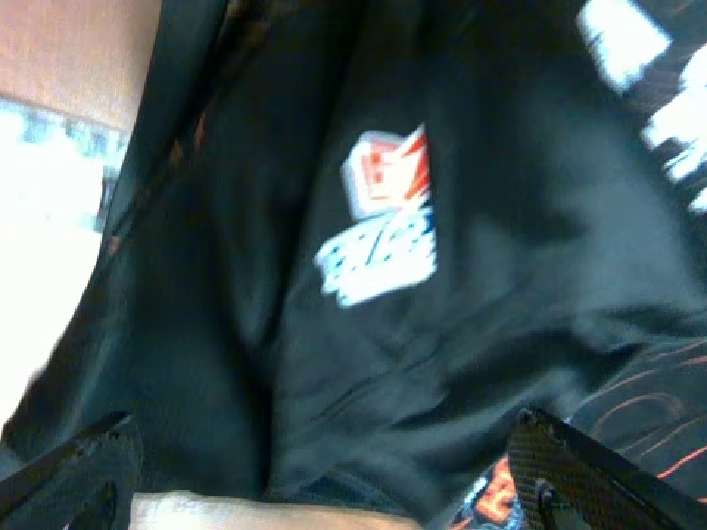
Tell me how far into the scene the red-and-white logo @ (383, 206) sits, measured from the camera. Write numbers in words.
=> Sixteen centimetres
Would the gripper have to move left or right to meet the red-and-white logo @ (383, 206)?
=> Right
Compute the up-down displacement of the red-and-white logo @ (383, 206) from the gripper's pointing axis in the tool frame. Write numbers in words.
=> Up by two centimetres
